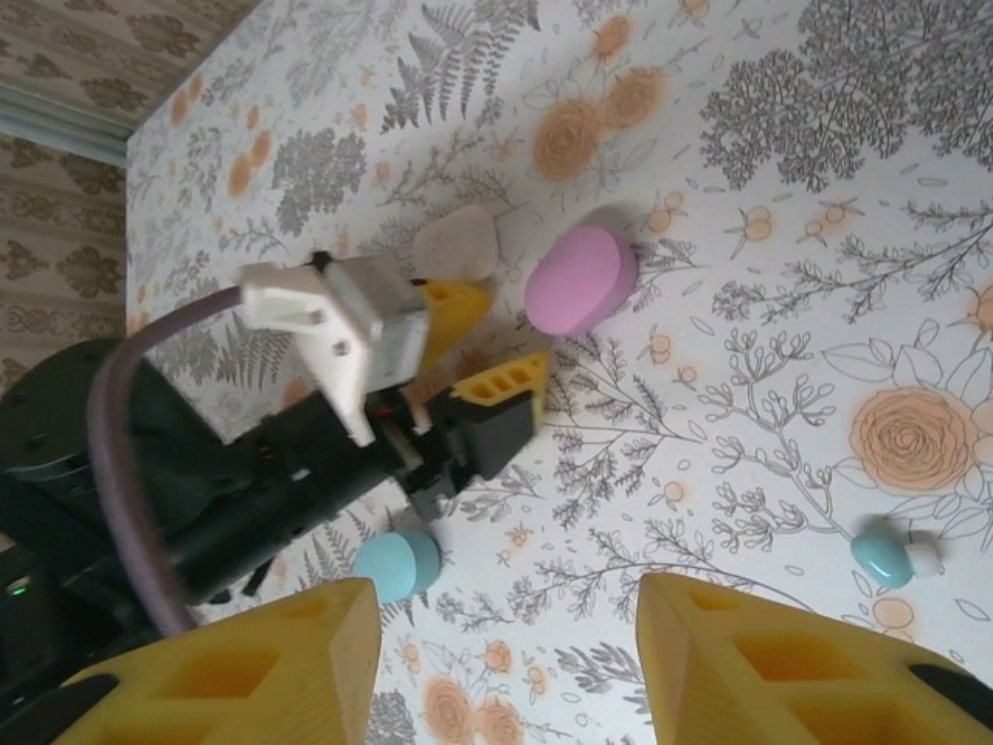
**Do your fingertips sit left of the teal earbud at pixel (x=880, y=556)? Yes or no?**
yes

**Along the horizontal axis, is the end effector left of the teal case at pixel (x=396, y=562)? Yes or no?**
no

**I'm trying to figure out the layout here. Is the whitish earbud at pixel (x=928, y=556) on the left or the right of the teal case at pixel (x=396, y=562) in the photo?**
right

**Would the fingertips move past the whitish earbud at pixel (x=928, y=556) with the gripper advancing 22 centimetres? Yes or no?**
yes

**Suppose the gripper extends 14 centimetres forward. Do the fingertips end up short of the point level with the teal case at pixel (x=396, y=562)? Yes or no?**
yes

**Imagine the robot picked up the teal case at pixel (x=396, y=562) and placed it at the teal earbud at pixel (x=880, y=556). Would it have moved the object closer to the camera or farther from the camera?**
closer

